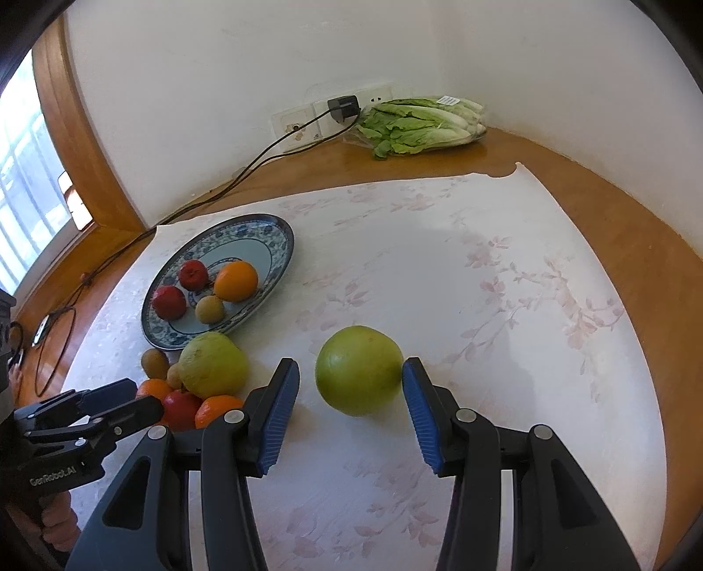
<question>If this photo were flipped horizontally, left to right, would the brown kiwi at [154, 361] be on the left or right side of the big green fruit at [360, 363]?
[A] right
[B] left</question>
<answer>A</answer>
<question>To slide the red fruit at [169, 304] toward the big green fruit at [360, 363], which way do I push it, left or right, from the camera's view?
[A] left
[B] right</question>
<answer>B</answer>
